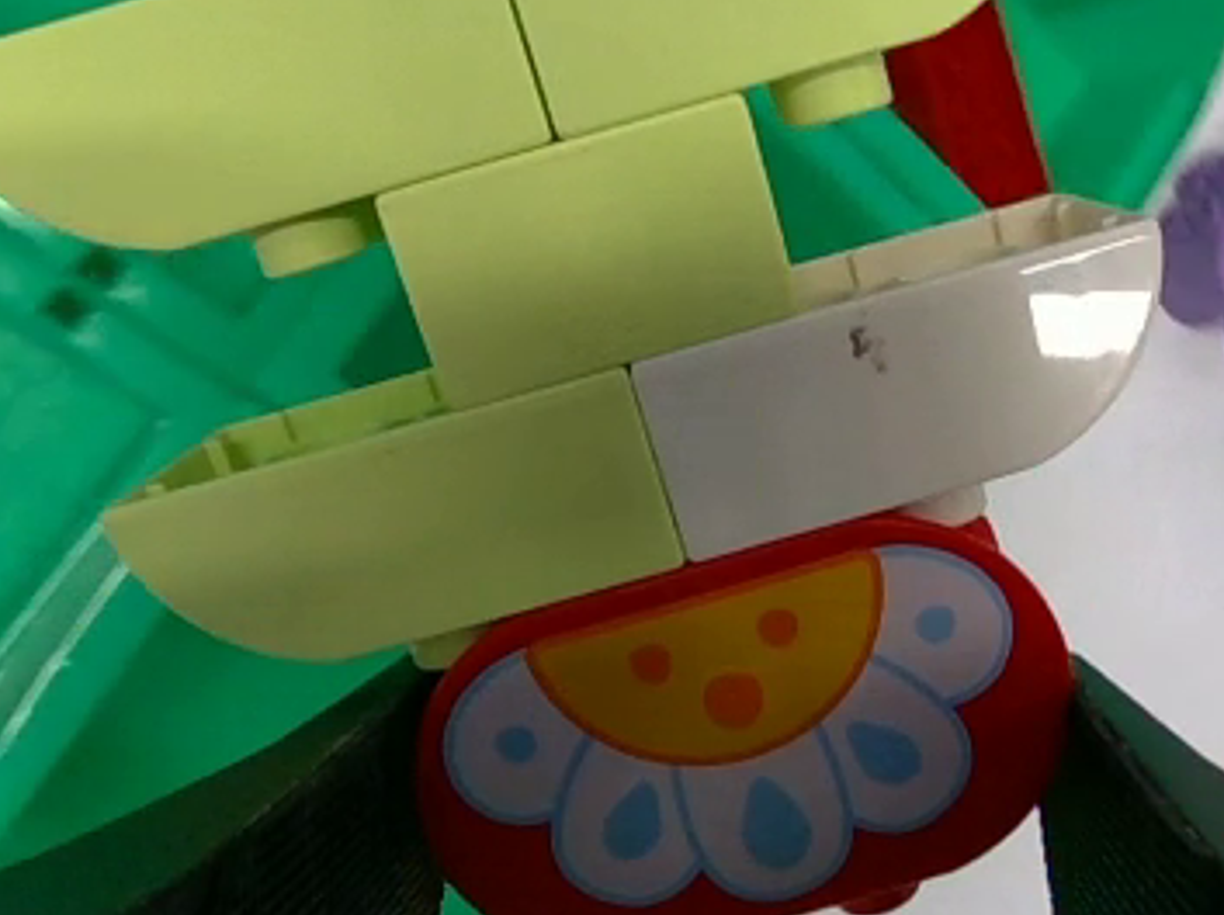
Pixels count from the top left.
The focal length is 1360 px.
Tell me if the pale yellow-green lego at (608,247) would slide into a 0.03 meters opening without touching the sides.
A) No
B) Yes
B
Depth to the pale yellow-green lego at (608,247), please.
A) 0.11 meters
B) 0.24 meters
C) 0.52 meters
A
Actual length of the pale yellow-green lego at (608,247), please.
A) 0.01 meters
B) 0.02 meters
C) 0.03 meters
C
